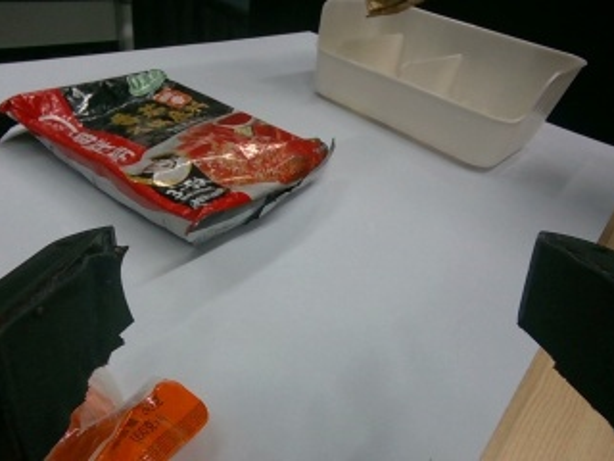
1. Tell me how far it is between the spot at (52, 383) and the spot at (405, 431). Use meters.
About 0.151 meters apart.
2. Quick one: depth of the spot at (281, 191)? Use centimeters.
Around 25.0 centimeters.
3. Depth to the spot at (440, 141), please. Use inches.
Roughly 15.4 inches from the viewpoint.
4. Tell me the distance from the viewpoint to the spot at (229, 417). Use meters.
About 0.164 meters.
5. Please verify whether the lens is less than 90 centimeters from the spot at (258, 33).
Nope.
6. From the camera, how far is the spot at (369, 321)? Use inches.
Roughly 8.6 inches.
